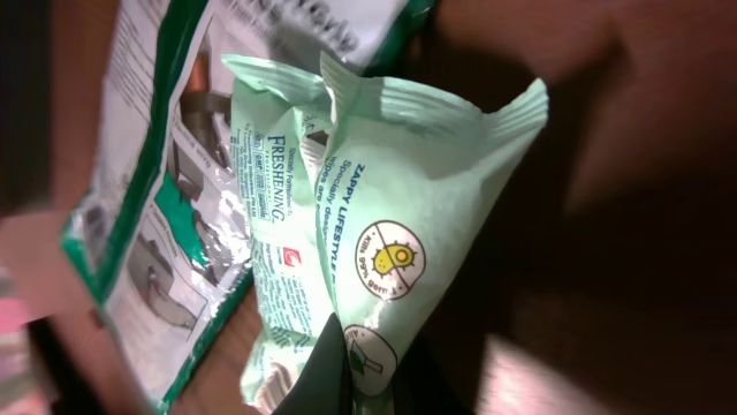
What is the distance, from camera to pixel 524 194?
86mm

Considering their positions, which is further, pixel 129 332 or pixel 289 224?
pixel 129 332

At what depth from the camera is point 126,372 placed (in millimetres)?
264

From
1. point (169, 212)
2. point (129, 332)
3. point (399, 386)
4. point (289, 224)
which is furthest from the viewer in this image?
point (129, 332)

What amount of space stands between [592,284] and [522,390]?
0.110 ft

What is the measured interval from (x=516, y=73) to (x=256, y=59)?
7.0cm

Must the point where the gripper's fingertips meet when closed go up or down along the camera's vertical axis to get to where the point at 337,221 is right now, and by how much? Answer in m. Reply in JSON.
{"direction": "up", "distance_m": 0.032}

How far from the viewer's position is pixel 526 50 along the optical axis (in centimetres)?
8.1

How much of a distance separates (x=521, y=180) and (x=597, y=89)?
0.077 ft

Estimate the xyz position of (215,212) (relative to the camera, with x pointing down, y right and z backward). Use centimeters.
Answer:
(0.2, -5.3, -13.3)

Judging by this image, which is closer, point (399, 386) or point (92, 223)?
point (399, 386)

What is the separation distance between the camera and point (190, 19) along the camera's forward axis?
12.2 centimetres

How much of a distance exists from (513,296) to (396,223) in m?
0.045

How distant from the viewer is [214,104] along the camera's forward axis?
121 millimetres

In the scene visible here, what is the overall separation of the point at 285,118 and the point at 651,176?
8.3cm

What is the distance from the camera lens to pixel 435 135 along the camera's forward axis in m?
0.074

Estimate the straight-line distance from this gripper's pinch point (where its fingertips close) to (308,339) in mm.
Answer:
21

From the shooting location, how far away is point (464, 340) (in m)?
0.101

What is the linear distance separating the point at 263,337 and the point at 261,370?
1.1 cm

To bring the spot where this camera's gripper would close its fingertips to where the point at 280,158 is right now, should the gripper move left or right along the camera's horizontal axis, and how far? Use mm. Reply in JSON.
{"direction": "left", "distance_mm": 22}

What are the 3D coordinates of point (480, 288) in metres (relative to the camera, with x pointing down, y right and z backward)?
(0.021, 0.030, -0.096)

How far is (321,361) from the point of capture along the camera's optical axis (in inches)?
2.68

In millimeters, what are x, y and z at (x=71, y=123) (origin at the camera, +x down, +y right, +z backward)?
(-56, -200, -252)

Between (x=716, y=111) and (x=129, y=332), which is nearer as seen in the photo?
(x=716, y=111)

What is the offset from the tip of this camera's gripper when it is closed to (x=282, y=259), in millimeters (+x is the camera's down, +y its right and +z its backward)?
(-19, -23, -12)

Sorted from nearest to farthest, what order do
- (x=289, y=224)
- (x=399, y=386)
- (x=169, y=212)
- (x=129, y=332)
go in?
(x=399, y=386) < (x=289, y=224) < (x=169, y=212) < (x=129, y=332)

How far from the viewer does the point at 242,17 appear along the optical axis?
110mm
